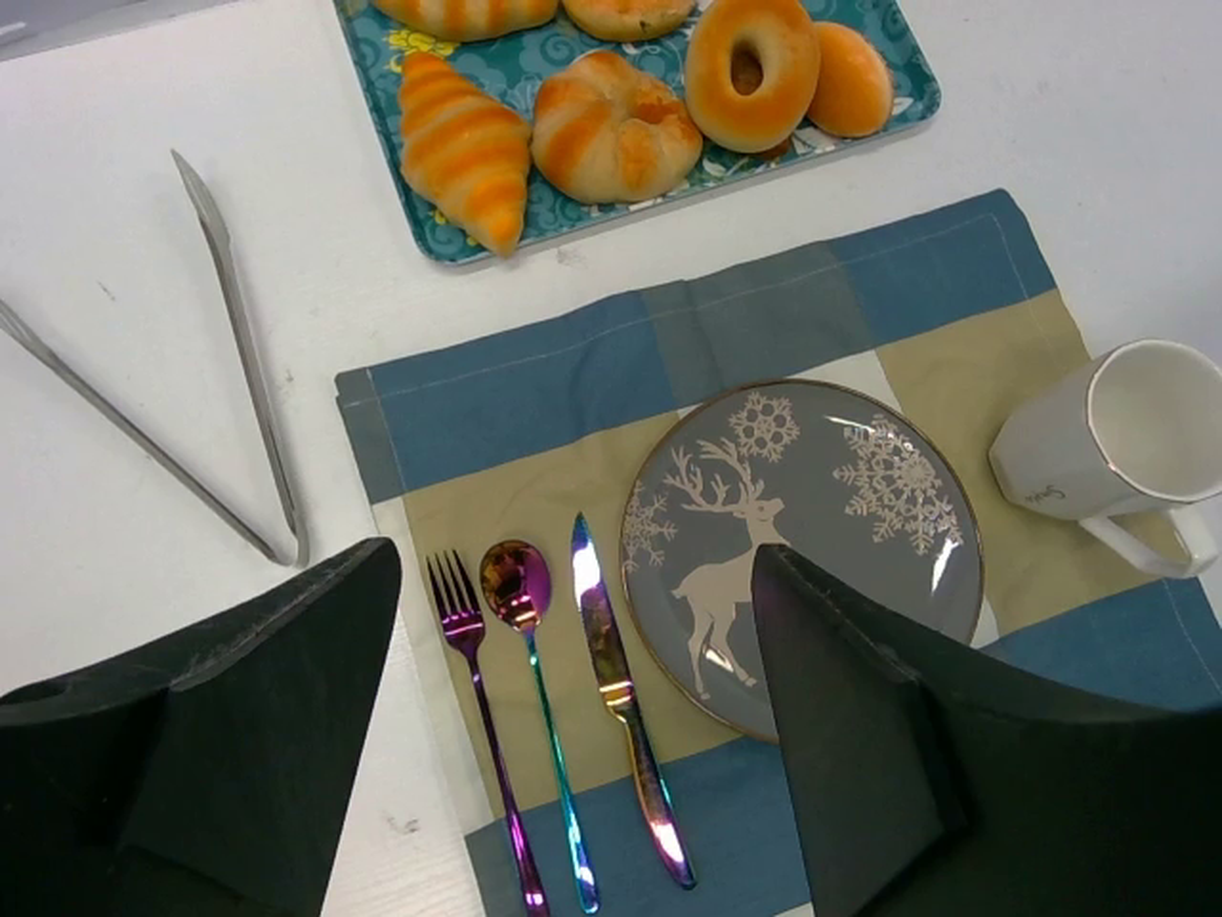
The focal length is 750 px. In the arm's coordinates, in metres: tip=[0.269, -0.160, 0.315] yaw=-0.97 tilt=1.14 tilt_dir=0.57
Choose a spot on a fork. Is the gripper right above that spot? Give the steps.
Fork: at (461, 619)
Going straight down, the gripper lands at: (562, 629)
Offset right in the image ≈ -0.058 m
Offset up in the image ≈ 0.005 m
Image right, in the arm's axes = (cos(yaw), sin(yaw)) = (cos(-0.97), sin(-0.97)) = (0.565, -0.825)
Image up, in the arm's axes = (-sin(yaw), cos(yaw)) = (0.825, 0.565)
Move = offset right · image right + offset up · image up = -0.058 · (0.565, -0.825) + 0.005 · (0.825, 0.565) = (-0.029, 0.051) m
Target = tip + move = (0.269, -0.160) + (-0.029, 0.051) = (0.240, -0.109) m
Length of the move = √((-0.029)² + 0.051²) = 0.059 m
Lined up (within 0.02 m)? 0.059 ≥ 0.02, so no
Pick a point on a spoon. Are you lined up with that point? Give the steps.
Spoon: at (512, 579)
Going straight down, the gripper lands at: (562, 629)
Offset right in the image ≈ -0.029 m
Offset up in the image ≈ 0.026 m
Image right, in the arm's axes = (cos(yaw), sin(yaw)) = (cos(-0.97), sin(-0.97)) = (0.565, -0.825)
Image up, in the arm's axes = (-sin(yaw), cos(yaw)) = (0.825, 0.565)
Move = offset right · image right + offset up · image up = -0.029 · (0.565, -0.825) + 0.026 · (0.825, 0.565) = (0.005, 0.039) m
Target = tip + move = (0.269, -0.160) + (0.005, 0.039) = (0.274, -0.121) m
Length of the move = √(0.005² + 0.039²) = 0.039 m
Lined up (within 0.02 m)? 0.039 ≥ 0.02, so no
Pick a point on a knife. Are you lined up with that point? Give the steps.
Knife: at (621, 698)
Going straight down, the gripper lands at: (562, 629)
Offset right in the image ≈ 0.034 m
Offset up in the image ≈ -0.039 m
Image right, in the arm's axes = (cos(yaw), sin(yaw)) = (cos(-0.97), sin(-0.97)) = (0.565, -0.825)
Image up, in the arm's axes = (-sin(yaw), cos(yaw)) = (0.825, 0.565)
Move = offset right · image right + offset up · image up = 0.034 · (0.565, -0.825) + (-0.039) · (0.825, 0.565) = (-0.013, -0.050) m
Target = tip + move = (0.269, -0.160) + (-0.013, -0.050) = (0.256, -0.210) m
Length of the move = √((-0.013)² + (-0.050)²) = 0.052 m
Lined up (within 0.02 m)? 0.052 ≥ 0.02, so no
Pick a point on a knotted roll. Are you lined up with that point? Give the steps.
Knotted roll: at (611, 125)
Going straight down, the gripper lands at: (562, 629)
Offset right in the image ≈ 0.024 m
Offset up in the image ≈ 0.297 m
Image right, in the arm's axes = (cos(yaw), sin(yaw)) = (cos(-0.97), sin(-0.97)) = (0.565, -0.825)
Image up, in the arm's axes = (-sin(yaw), cos(yaw)) = (0.825, 0.565)
Move = offset right · image right + offset up · image up = 0.024 · (0.565, -0.825) + 0.297 · (0.825, 0.565) = (0.259, 0.148) m
Target = tip + move = (0.269, -0.160) + (0.259, 0.148) = (0.528, -0.012) m
Length of the move = √(0.259² + 0.148²) = 0.298 m
Lined up (within 0.02 m)? 0.298 ≥ 0.02, so no
